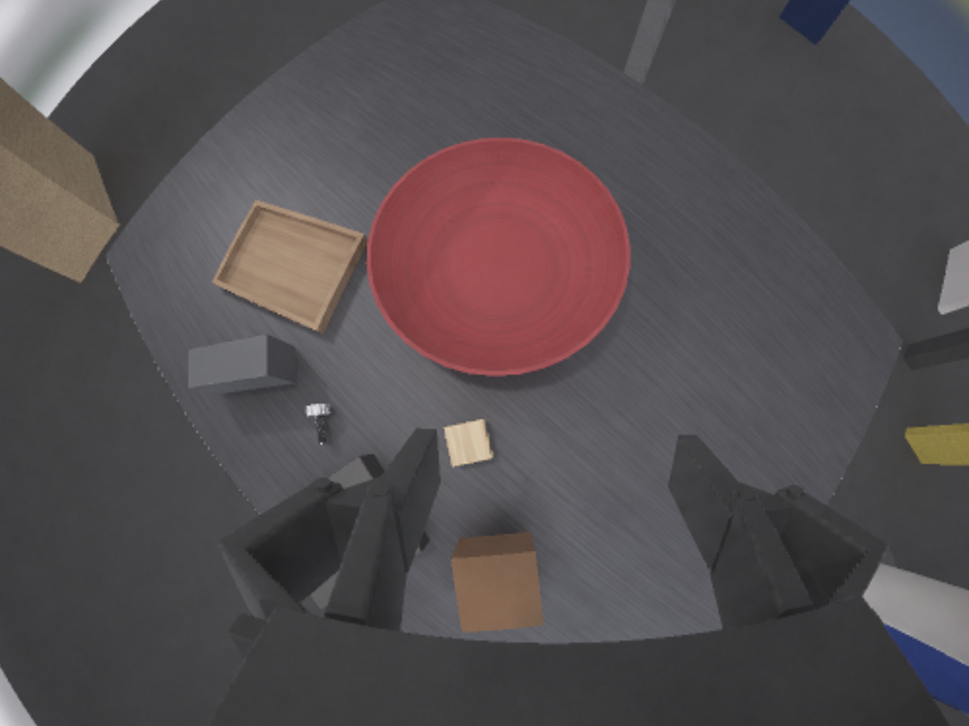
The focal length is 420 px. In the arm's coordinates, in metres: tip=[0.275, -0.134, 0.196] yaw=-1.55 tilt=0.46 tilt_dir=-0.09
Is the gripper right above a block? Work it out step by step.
Block: pixel (468, 443)
Where the gripper would land: (527, 444)
Offset right in the image ≈ -0.041 m
Offset up in the image ≈ 0.000 m
Image right, in the arm's axes = (cos(yaw), sin(yaw)) = (cos(-1.55), sin(-1.55)) = (0.021, -1.000)
Image up, in the arm's axes = (-sin(yaw), cos(yaw)) = (1.000, 0.021)
Move = offset right * image right + offset up * image up = -0.041 * (0.021, -1.000) + 0.000 * (1.000, 0.021) = (-0.001, 0.041) m
Goal = tip + move = (0.275, -0.134) + (-0.001, 0.041) = (0.274, -0.093) m
Length of the move = sqrt((-0.001)^2 + 0.041^2) = 0.041 m
Lined up (within 0.02 m)? 0.041 >= 0.02, so no
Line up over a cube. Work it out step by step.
Cube: pixel (498, 583)
Where the gripper would land: (527, 444)
Offset right in the image ≈ -0.020 m
Offset up in the image ≈ -0.089 m
Image right, in the arm's axes = (cos(yaw), sin(yaw)) = (cos(-1.55), sin(-1.55)) = (0.021, -1.000)
Image up, in the arm's axes = (-sin(yaw), cos(yaw)) = (1.000, 0.021)
Move = offset right * image right + offset up * image up = -0.020 * (0.021, -1.000) + (-0.089) * (1.000, 0.021) = (-0.089, 0.018) m
Goal = tip + move = (0.275, -0.134) + (-0.089, 0.018) = (0.186, -0.116) m
Length of the move = sqrt((-0.089)^2 + 0.018^2) = 0.091 m
Lined up before moving (within 0.02 m)? 0.091 >= 0.02, so no
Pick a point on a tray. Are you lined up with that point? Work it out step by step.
Tray: pixel (290, 264)
Where the gripper would land: (527, 444)
Offset right in the image ≈ -0.208 m
Offset up in the image ≈ 0.137 m
Image right, in the arm's axes = (cos(yaw), sin(yaw)) = (cos(-1.55), sin(-1.55)) = (0.021, -1.000)
Image up, in the arm's axes = (-sin(yaw), cos(yaw)) = (1.000, 0.021)
Move = offset right * image right + offset up * image up = -0.208 * (0.021, -1.000) + 0.137 * (1.000, 0.021) = (0.133, 0.211) m
Goal = tip + move = (0.275, -0.134) + (0.133, 0.211) = (0.408, 0.077) m
Length of the move = sqrt(0.133^2 + 0.211^2) = 0.249 m
Lined up (within 0.02 m)? 0.249 >= 0.02, so no
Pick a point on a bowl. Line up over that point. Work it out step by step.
Bowl: pixel (498, 257)
Where the gripper would land: (527, 444)
Offset right in the image ≈ -0.028 m
Offset up in the image ≈ 0.143 m
Image right, in the arm's axes = (cos(yaw), sin(yaw)) = (cos(-1.55), sin(-1.55)) = (0.021, -1.000)
Image up, in the arm's axes = (-sin(yaw), cos(yaw)) = (1.000, 0.021)
Move = offset right * image right + offset up * image up = -0.028 * (0.021, -1.000) + 0.143 * (1.000, 0.021) = (0.142, 0.031) m
Goal = tip + move = (0.275, -0.134) + (0.142, 0.031) = (0.417, -0.103) m
Length of the move = sqrt(0.142^2 + 0.031^2) = 0.145 m
Lined up before moving (within 0.02 m)? 0.145 >= 0.02, so no
